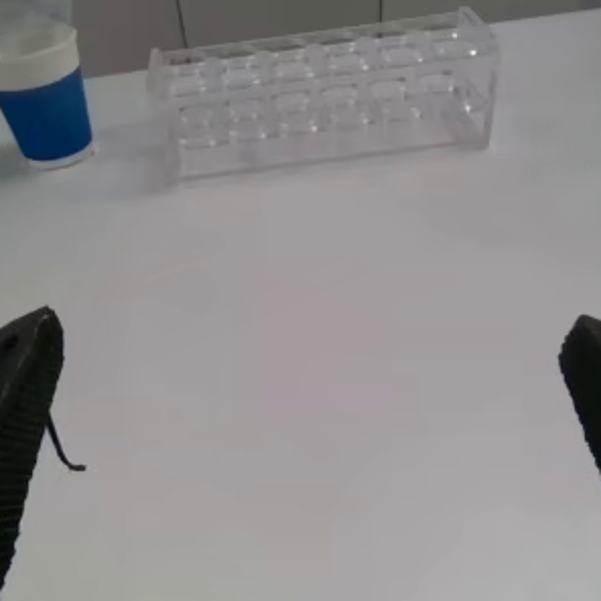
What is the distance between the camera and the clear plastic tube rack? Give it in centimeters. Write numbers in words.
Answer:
Forty-five centimetres
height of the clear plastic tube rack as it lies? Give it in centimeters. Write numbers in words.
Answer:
Seven centimetres
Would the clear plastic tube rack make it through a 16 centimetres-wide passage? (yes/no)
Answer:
Yes
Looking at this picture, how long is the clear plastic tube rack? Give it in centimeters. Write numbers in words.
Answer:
Twenty-three centimetres
